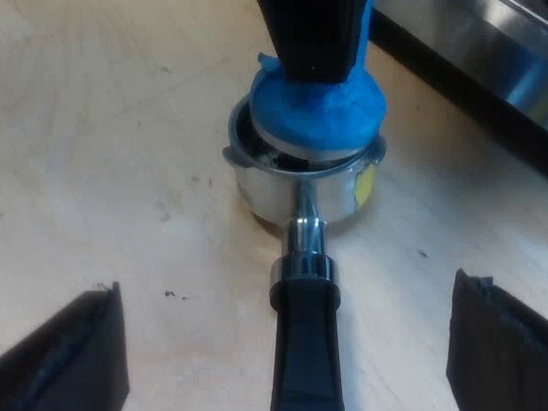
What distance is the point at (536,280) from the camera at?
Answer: 0.245 m.
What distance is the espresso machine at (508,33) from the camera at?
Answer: 0.259 m.
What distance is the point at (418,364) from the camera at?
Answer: 0.221 m.
